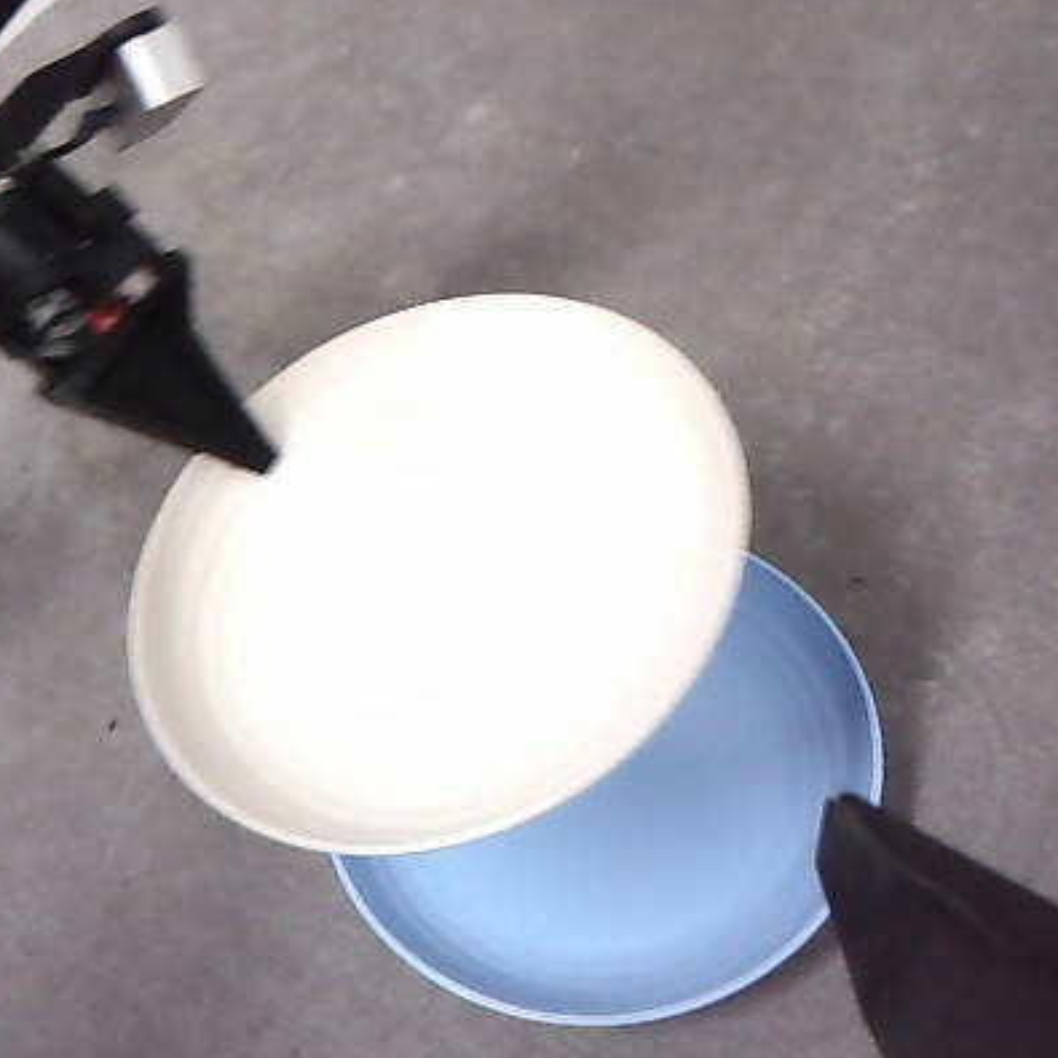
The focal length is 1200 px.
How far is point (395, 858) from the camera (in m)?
0.442
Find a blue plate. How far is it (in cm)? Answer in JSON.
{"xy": [700, 901], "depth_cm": 41.1}
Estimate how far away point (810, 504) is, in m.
0.496
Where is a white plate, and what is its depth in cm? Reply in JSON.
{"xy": [435, 566], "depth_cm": 39.0}
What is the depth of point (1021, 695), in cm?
42.8
